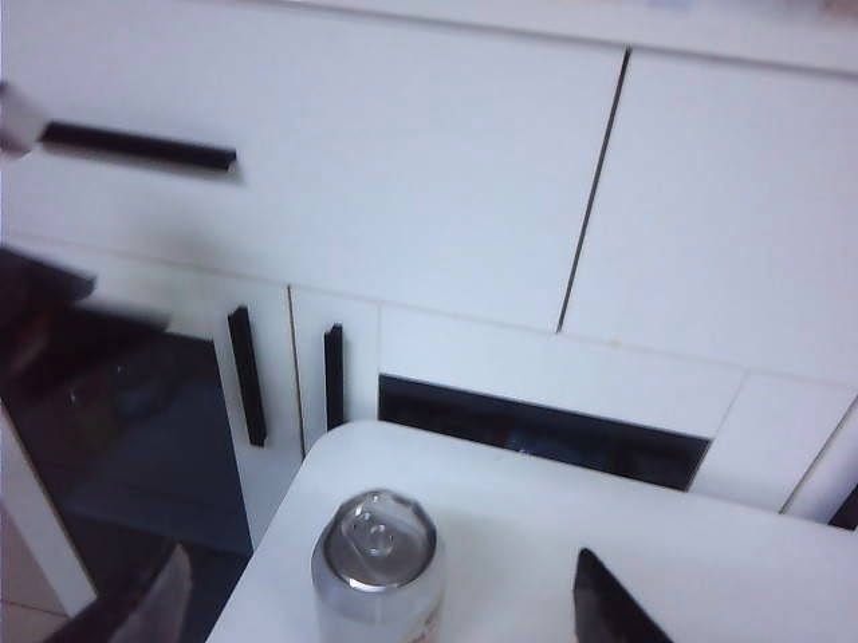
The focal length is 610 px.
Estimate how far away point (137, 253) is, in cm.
46.4
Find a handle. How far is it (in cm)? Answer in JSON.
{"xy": [239, 320], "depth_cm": 46.8}
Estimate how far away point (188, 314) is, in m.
0.492
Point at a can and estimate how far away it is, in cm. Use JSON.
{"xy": [377, 565], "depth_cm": 27.4}
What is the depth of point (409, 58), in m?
0.336
